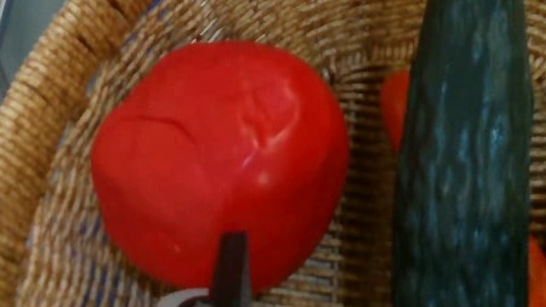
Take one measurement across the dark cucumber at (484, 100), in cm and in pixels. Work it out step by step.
True span ~ 3.1 cm
Edges: (408, 100), (531, 100)
Apparent span = 531 - 408 = 123 px
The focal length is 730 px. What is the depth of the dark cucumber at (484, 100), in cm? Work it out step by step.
Distance from the camera = focal length * true span / apparent span = 730 * 3.1 / 123 = 18.4 cm
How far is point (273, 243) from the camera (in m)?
0.203
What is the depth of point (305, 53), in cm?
27.1
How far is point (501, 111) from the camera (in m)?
0.185
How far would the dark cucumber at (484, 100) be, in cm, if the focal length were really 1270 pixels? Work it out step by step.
Distance from the camera = focal length * true span / apparent span = 1270 * 3.1 / 123 = 32.0 cm
